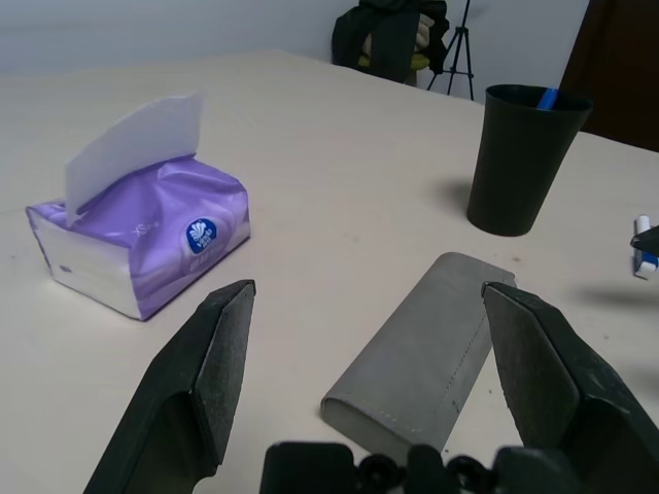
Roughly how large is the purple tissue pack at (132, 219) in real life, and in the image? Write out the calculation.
Physical span ~ 12.8 cm
Opposite edges: (57, 280), (202, 164)
Span in the image = sqrt((202 - 57)**2 + (280 - 164)**2) = 186 px
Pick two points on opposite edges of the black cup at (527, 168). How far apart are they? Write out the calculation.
Physical span ~ 12.8 cm
Opposite edges: (517, 234), (540, 88)
Span in the image = sqrt((540 - 517)**2 + (234 - 88)**2) = 148 px
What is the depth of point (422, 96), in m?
0.763
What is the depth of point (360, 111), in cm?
65.6
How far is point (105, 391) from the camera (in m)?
0.212
